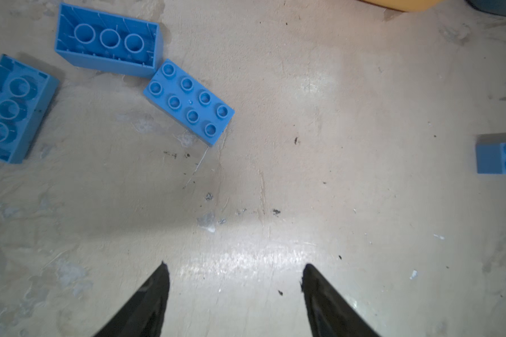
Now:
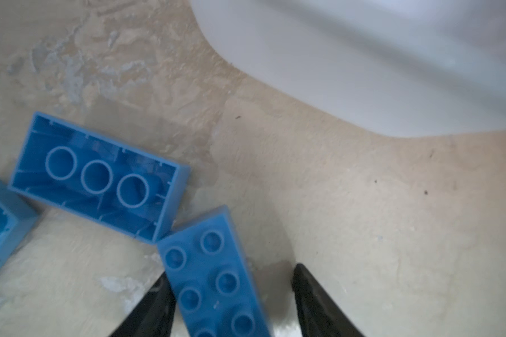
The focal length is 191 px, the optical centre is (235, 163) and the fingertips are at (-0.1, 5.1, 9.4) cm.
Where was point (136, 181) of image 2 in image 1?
[135, 38]
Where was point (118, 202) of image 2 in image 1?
[126, 51]
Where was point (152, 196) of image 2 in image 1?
[144, 46]
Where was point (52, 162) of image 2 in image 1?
[78, 33]
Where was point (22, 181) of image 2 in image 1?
[61, 46]
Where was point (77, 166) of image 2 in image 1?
[96, 32]
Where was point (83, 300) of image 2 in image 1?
[106, 130]
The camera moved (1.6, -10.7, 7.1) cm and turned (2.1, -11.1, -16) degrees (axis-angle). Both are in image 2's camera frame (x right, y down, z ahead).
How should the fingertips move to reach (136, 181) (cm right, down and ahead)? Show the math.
Same point in image 1: (135, 38)
Lens distortion: small, but non-square pixels can throw off triangulation
Depth ≈ 8.4 cm
Right of the camera = (x - centre x) × depth / focal length = (136 - 235) × 8.4 / 191 = -4.4 cm
Down from the camera = (y - centre y) × depth / focal length = (181 - 163) × 8.4 / 191 = 0.8 cm
Offset = (right, down, depth) - fingertips = (-4.4, 0.8, 8.4) - (-0.1, 5.1, 9.4) = (-4.3, -4.3, -1.0) cm
If I closed now, would that point be between the fingertips? no
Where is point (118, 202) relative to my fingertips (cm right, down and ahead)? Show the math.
Same point in image 1: (126, 51)
Lens distortion: small, but non-square pixels can throw off triangulation
Depth ≈ 8.8 cm
Right of the camera = (x - centre x) × depth / focal length = (118 - 235) × 8.8 / 191 = -5.4 cm
Down from the camera = (y - centre y) × depth / focal length = (202 - 163) × 8.8 / 191 = 1.8 cm
Offset = (right, down, depth) - fingertips = (-5.4, 1.8, 8.8) - (-0.1, 5.1, 9.4) = (-5.3, -3.3, -0.6) cm
If I closed now, would that point be between the fingertips? no
